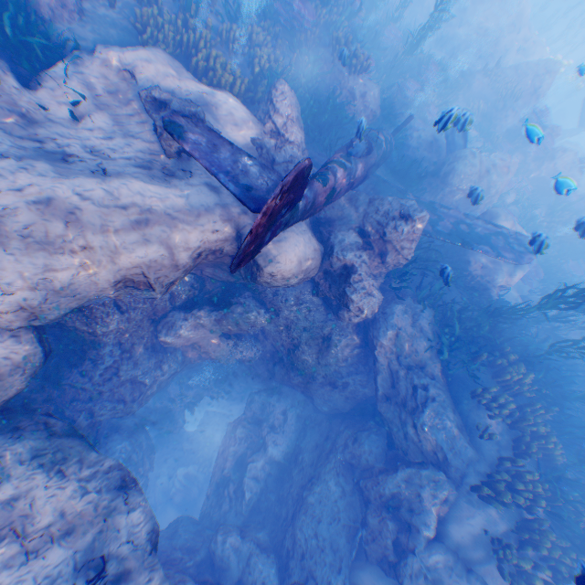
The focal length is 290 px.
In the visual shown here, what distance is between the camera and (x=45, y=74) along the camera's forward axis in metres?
5.95

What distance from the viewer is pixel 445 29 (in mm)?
22625

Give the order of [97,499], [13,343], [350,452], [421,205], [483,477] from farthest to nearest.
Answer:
1. [421,205]
2. [350,452]
3. [483,477]
4. [97,499]
5. [13,343]

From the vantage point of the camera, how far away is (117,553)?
15.6 ft

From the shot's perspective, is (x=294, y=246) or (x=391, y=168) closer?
(x=294, y=246)

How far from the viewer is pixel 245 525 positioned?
9445 mm

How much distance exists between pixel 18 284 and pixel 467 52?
2977 cm

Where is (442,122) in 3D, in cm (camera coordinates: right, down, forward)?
(333, -375, 648)

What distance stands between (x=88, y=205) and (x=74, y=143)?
71.2 inches

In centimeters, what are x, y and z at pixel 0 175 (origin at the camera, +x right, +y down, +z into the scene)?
(-452, -181, 453)

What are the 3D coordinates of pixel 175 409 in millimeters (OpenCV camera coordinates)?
(-5707, 5707, 14211)

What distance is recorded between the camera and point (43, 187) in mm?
4672

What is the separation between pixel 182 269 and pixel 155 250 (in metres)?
0.70

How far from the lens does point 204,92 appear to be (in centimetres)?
751

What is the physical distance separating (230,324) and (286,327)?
6.12 ft

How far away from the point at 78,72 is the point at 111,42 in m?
2.27

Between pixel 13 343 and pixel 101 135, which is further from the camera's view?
pixel 101 135

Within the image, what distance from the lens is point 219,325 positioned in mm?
8680

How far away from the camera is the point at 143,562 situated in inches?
186

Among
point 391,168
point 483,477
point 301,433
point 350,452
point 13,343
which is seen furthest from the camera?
point 391,168

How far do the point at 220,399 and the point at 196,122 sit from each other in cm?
1800

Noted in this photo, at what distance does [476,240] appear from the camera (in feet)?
31.4

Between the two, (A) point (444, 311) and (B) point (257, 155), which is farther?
(A) point (444, 311)
